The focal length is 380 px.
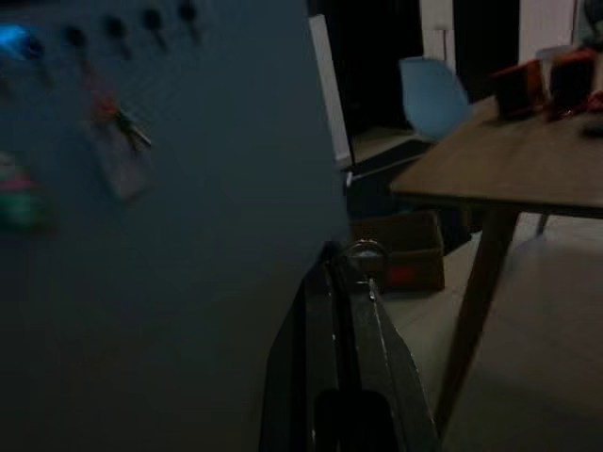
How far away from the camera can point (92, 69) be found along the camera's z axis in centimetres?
40.8

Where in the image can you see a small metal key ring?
(366, 254)

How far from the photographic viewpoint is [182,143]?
1.582 feet

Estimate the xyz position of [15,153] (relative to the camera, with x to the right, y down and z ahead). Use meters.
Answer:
(-0.304, -0.078, 0.398)

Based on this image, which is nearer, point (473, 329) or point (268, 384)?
point (268, 384)

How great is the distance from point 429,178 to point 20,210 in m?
0.524

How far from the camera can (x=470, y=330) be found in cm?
73.5

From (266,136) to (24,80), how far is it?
0.281 m

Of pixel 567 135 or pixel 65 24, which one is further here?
pixel 567 135

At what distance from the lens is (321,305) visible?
86 millimetres

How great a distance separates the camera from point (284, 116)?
54.7 cm

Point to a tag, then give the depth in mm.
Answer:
[122,169], 455 mm

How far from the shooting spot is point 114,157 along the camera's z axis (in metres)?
0.447

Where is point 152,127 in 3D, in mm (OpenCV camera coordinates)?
(-182, -119, 457)

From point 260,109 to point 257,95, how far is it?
1.9 centimetres

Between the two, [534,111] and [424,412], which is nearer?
[424,412]

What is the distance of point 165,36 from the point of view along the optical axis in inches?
17.07

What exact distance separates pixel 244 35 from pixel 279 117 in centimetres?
11.4

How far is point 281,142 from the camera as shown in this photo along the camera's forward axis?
55.8 centimetres
